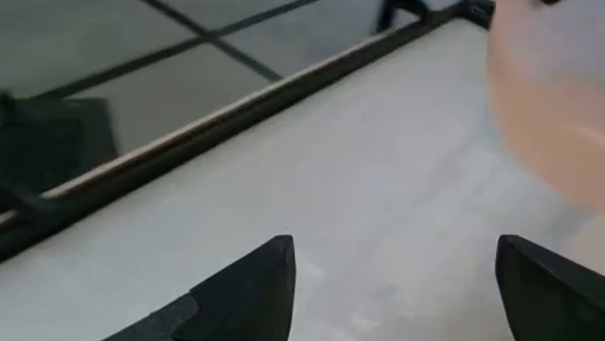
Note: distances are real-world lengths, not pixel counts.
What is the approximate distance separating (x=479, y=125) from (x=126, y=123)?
149.0cm

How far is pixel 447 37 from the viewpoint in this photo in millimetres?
738

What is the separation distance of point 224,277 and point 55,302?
0.310 meters

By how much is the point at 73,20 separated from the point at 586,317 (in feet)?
8.519

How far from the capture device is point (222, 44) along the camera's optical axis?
7.477 feet

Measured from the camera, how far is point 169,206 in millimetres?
418

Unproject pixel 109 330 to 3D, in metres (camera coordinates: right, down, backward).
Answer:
(-0.131, 0.110, -0.324)

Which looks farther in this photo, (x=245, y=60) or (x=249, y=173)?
(x=245, y=60)

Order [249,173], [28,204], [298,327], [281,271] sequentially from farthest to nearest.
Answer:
1. [249,173]
2. [28,204]
3. [298,327]
4. [281,271]

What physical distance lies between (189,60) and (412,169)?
1832 millimetres

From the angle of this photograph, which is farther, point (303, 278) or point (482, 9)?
point (482, 9)

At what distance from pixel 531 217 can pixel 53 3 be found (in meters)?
2.582

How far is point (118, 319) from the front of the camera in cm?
33.0

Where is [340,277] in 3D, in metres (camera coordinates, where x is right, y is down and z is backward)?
(0.032, 0.089, -0.375)

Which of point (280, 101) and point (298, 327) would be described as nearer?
point (298, 327)

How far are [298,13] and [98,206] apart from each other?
2.398m

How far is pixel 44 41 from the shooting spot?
2.125 metres

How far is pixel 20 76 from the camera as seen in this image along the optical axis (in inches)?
75.71

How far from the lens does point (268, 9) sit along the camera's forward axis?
261.3 cm

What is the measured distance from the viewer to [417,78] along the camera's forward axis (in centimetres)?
62.8

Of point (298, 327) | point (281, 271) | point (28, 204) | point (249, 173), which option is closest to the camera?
point (281, 271)

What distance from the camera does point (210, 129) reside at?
483 millimetres

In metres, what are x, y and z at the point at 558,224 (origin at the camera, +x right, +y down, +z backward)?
(0.270, 0.057, -0.448)
